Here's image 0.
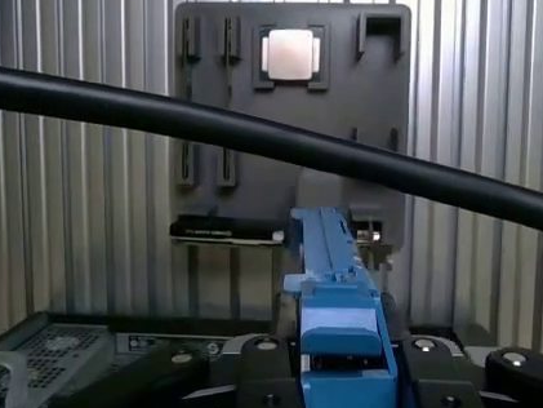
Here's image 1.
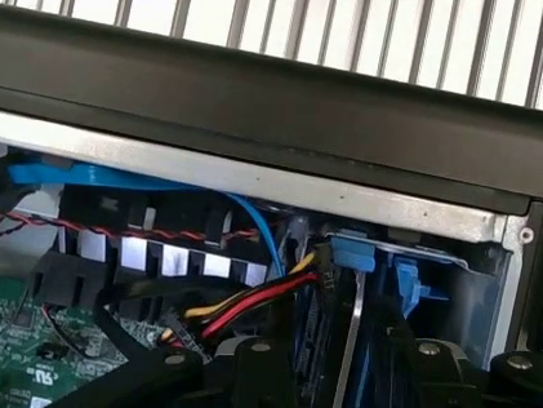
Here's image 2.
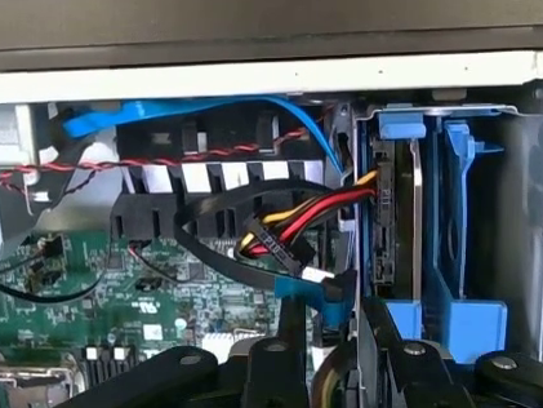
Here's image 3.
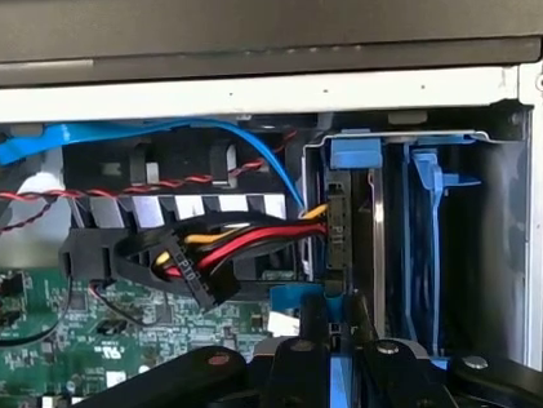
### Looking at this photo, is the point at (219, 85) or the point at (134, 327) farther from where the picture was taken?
the point at (134, 327)

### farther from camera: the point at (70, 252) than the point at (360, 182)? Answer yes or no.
yes

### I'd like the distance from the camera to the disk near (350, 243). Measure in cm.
~17.2 cm

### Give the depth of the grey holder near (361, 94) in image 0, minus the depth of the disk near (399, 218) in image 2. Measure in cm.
23.7 cm

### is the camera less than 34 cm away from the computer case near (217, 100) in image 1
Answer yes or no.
yes

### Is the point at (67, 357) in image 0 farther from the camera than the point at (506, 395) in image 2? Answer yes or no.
yes

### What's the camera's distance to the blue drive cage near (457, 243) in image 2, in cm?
~23.1 cm

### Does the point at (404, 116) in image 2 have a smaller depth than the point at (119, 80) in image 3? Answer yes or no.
no

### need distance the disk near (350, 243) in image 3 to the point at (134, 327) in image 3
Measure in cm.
~21.7 cm

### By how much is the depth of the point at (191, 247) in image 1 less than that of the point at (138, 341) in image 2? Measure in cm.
14.4 cm

